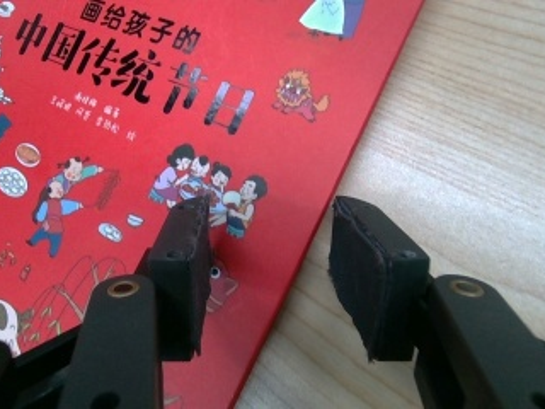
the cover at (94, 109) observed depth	129 millimeters.
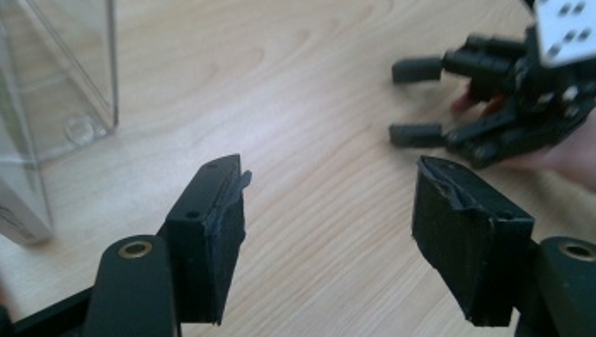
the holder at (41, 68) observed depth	219 millimeters.
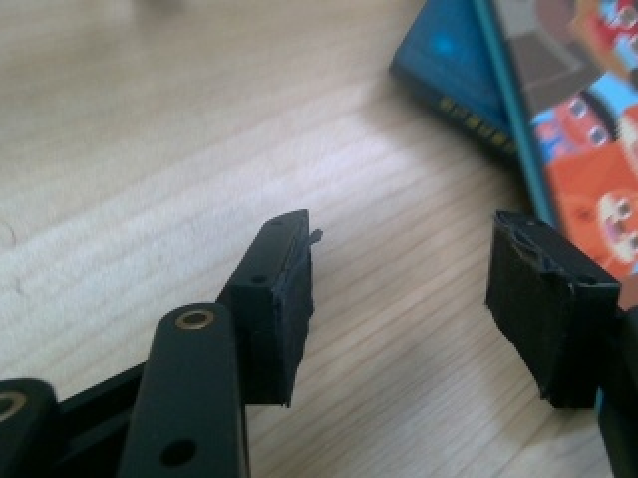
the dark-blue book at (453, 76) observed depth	125 millimeters.
